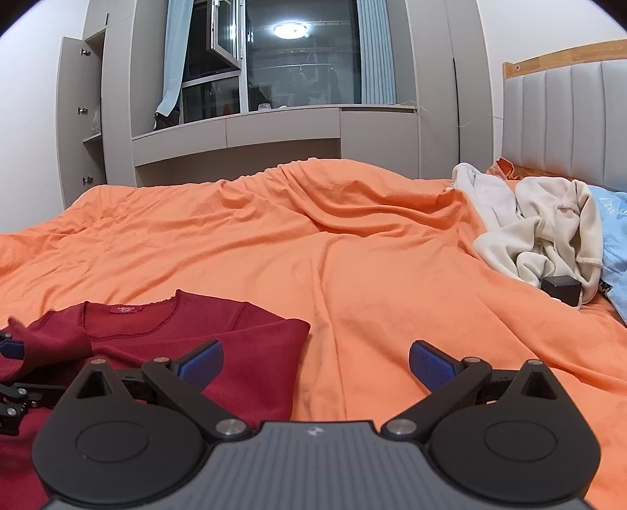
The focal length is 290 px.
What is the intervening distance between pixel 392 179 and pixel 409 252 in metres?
0.32

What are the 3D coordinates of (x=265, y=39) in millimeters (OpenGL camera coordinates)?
(-474, 2140, -1998)

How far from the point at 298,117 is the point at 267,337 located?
62.14 inches

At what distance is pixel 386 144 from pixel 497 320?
5.172 feet

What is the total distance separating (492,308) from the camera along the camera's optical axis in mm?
270

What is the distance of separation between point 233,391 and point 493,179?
87.0 centimetres

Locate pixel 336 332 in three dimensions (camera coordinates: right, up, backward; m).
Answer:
(0.022, -0.065, -0.314)

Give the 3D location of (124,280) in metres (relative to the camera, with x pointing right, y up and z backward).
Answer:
(-0.371, -0.015, -0.474)

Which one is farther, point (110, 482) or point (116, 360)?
point (116, 360)

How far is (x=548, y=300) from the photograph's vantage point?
0.27 meters

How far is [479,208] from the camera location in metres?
0.56

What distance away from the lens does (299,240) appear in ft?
2.06

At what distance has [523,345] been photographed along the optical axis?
0.23 m

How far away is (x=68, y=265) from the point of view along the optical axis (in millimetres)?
600

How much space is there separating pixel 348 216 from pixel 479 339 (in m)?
0.51

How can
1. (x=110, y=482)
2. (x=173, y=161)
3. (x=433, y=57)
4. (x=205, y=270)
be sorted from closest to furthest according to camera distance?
(x=110, y=482) < (x=205, y=270) < (x=433, y=57) < (x=173, y=161)

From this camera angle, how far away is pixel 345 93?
2240mm

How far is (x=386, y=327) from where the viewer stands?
0.965ft

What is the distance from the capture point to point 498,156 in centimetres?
152.2

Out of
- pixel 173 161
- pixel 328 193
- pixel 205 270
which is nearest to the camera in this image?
pixel 205 270

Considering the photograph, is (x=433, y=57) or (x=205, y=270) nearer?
(x=205, y=270)

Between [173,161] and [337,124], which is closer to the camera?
[337,124]

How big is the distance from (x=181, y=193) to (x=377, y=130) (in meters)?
1.18
